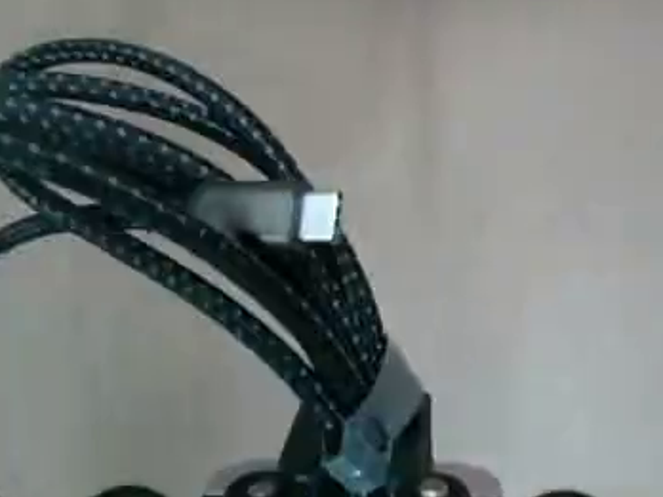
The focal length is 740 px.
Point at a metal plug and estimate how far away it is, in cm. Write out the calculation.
Location: (292, 212)
Edge pixels: (191, 214), (338, 214)
Span in the image = 338 − 191 = 147 px
Physical span ≈ 2.7 cm
Depth = focal length × physical span ÷ span in the image = 740 × 2.7 ÷ 147 = 13.6 cm
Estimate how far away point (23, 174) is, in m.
0.14
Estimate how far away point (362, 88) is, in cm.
34.8
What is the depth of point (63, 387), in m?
0.40
